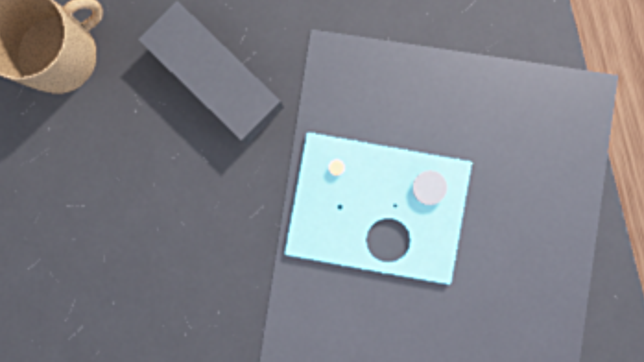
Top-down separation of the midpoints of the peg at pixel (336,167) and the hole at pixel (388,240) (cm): 9.0
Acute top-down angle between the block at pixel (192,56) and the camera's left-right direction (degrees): 44
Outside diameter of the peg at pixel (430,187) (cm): 3.4
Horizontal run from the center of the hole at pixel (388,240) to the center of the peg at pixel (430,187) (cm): 6.7
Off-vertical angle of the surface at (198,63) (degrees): 90
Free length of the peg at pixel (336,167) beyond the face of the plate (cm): 1.1
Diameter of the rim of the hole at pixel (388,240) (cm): 4.6
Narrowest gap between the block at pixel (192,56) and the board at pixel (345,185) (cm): 3.7
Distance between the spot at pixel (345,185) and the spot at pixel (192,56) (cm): 19.8
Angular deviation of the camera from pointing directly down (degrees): 4
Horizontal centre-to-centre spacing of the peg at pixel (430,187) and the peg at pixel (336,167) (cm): 9.6
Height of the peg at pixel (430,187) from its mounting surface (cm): 1.3
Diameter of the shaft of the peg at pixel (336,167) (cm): 1.5
